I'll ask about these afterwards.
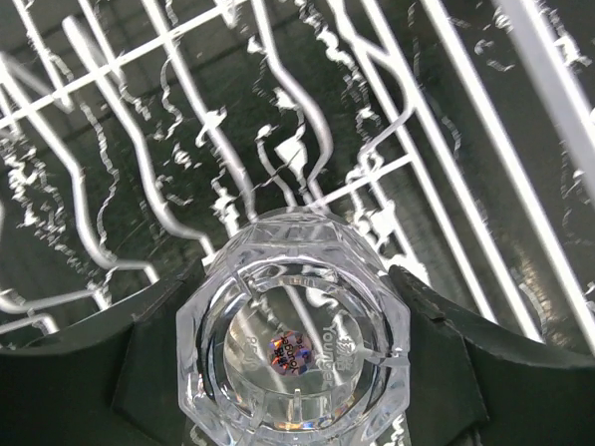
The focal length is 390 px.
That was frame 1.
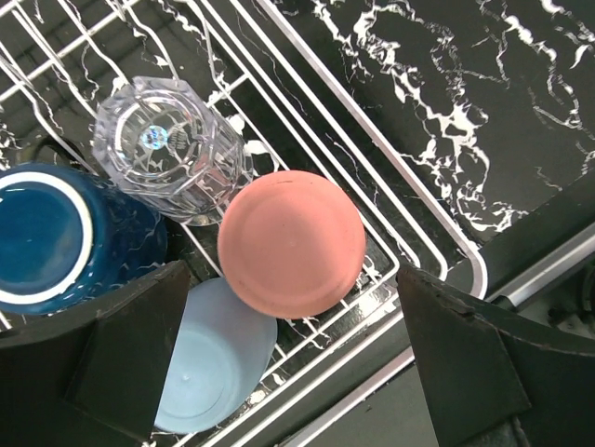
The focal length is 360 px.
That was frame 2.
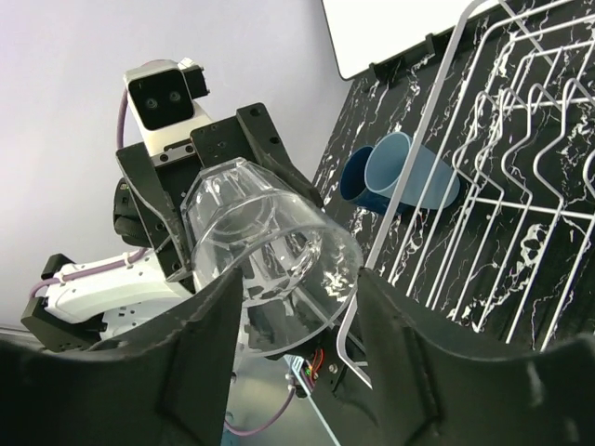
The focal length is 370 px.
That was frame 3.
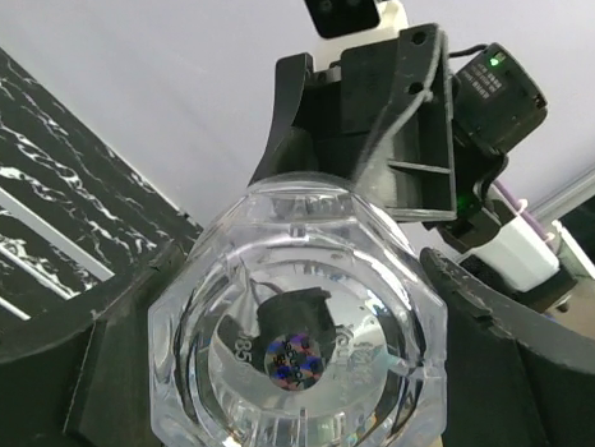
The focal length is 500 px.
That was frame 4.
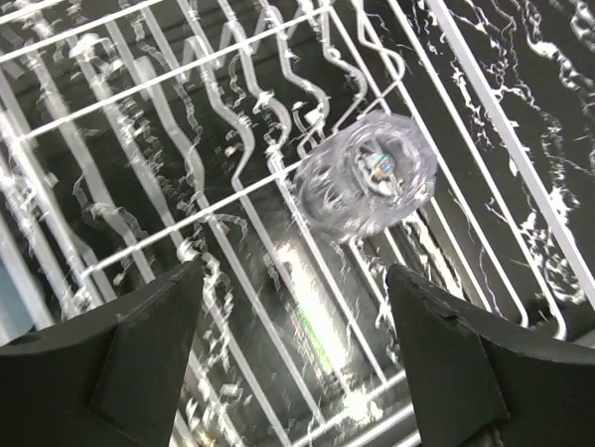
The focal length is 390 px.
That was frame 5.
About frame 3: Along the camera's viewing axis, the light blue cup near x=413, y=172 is 42.7 centimetres out.
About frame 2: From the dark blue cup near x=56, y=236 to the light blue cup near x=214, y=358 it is 10.9 centimetres.
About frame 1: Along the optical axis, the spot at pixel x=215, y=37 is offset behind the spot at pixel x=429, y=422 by 11.3 centimetres.
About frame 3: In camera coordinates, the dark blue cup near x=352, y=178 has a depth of 56.0 centimetres.
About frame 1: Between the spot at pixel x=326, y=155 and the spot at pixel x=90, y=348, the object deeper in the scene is the spot at pixel x=326, y=155.
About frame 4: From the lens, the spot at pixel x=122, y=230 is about 59.4 centimetres away.
